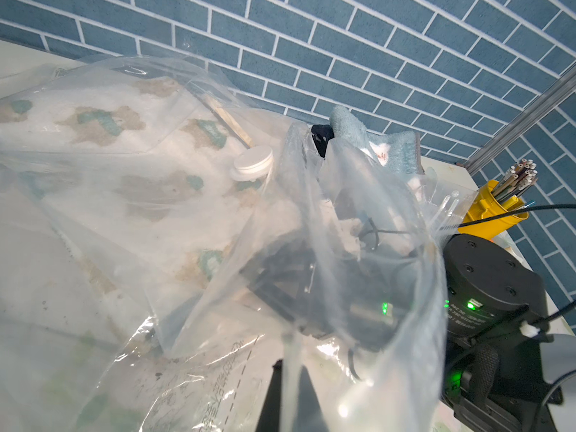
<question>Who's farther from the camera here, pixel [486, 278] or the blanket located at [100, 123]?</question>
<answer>The blanket located at [100, 123], it's more distant.</answer>
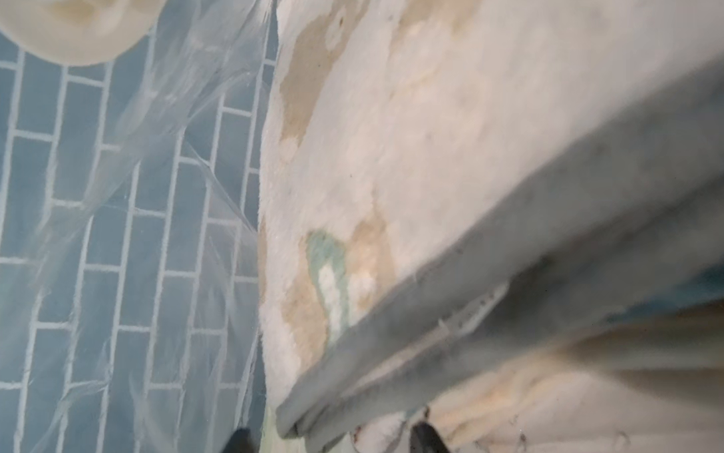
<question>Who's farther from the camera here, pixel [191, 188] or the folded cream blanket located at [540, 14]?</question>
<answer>Pixel [191, 188], it's more distant.</answer>
